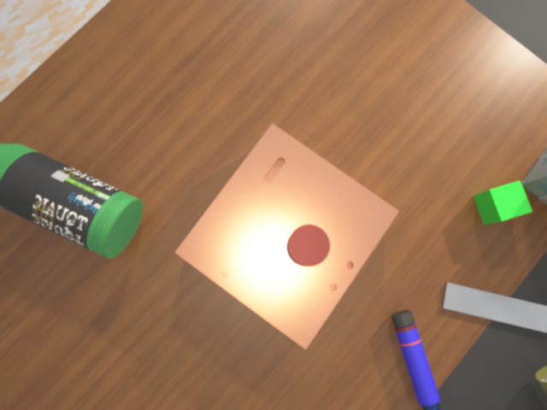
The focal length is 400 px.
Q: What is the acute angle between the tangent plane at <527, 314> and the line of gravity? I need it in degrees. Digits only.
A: 90
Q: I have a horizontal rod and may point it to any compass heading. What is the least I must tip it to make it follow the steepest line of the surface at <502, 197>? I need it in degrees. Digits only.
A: 0
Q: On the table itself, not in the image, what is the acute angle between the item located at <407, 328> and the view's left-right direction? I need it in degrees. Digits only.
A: 74
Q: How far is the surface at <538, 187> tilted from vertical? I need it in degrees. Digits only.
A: 0
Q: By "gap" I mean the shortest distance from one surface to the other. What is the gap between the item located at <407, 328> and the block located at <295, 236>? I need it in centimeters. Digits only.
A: 5
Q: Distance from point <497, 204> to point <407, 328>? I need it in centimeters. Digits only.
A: 12
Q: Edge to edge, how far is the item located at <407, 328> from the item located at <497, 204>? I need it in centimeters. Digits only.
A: 10
